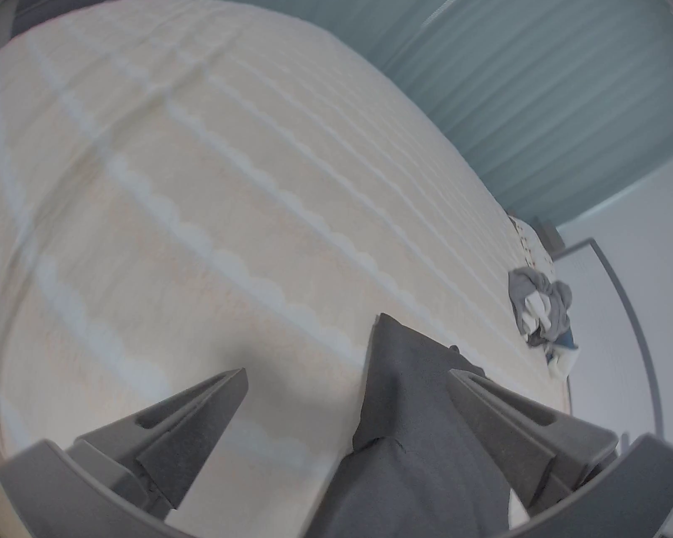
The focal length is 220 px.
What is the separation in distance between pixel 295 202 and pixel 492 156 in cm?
160.8

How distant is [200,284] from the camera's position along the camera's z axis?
0.113 m

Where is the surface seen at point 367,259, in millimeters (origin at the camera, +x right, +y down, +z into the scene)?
(28, -9, 198)

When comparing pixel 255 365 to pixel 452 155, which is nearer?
pixel 255 365

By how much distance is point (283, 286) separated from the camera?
143 mm

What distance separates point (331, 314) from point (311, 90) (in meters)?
0.356

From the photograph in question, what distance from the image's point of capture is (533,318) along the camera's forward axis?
0.385 metres

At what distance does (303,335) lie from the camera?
0.448ft

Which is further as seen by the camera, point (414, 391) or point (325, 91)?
point (325, 91)

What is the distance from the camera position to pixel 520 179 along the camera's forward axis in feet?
3.758

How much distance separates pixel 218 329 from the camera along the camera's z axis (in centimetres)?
11.0

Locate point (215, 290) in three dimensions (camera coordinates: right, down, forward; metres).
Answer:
(-0.070, 0.013, 0.117)

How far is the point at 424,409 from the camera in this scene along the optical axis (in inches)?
4.95

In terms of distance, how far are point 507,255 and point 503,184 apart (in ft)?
3.431

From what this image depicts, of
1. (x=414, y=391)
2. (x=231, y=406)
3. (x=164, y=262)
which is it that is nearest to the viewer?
(x=231, y=406)

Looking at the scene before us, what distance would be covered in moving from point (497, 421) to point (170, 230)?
0.178 metres

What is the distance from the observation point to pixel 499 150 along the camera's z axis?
1.096m

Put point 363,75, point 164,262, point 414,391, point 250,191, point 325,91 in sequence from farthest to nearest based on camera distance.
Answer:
point 363,75, point 325,91, point 250,191, point 414,391, point 164,262

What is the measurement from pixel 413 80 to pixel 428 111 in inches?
8.92

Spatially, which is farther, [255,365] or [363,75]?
[363,75]

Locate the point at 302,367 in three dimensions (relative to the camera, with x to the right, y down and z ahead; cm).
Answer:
(-2.2, 6.1, 12.7)

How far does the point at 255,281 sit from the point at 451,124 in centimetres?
159.2

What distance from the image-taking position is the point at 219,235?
0.131 metres
